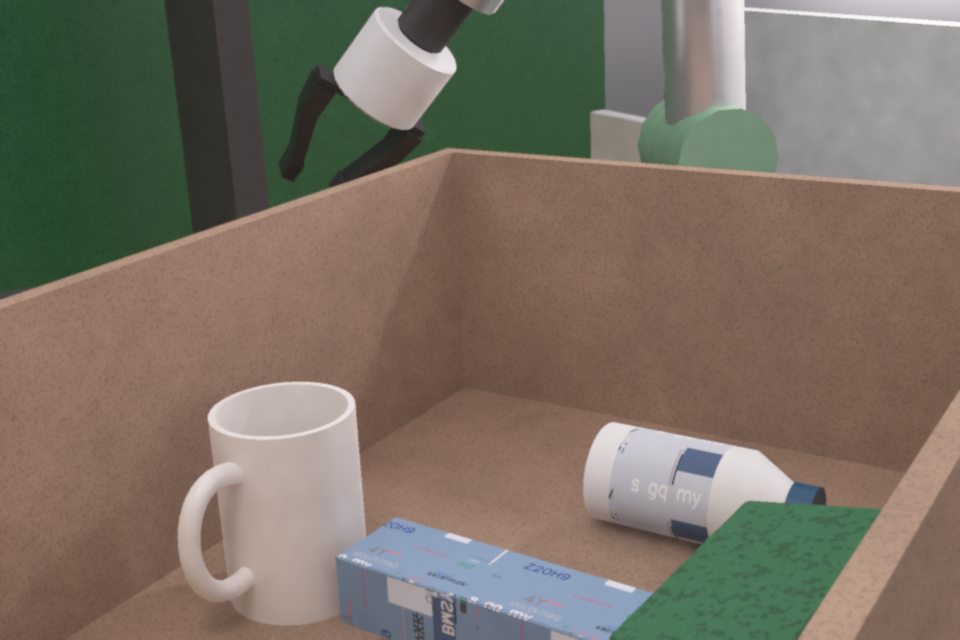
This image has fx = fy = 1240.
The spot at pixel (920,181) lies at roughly 120.9 centimetres from the camera.
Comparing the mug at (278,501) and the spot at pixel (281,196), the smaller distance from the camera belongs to the mug at (278,501).
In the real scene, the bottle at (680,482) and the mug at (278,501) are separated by 20.2 centimetres, point to point.
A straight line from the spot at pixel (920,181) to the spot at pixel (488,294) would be 57.6 centimetres long.
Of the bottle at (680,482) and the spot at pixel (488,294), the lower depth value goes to the bottle at (680,482).
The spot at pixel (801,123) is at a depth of 133.0 centimetres.
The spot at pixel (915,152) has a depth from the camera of 120.7 centimetres.
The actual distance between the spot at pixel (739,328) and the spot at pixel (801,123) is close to 65.1 centimetres.
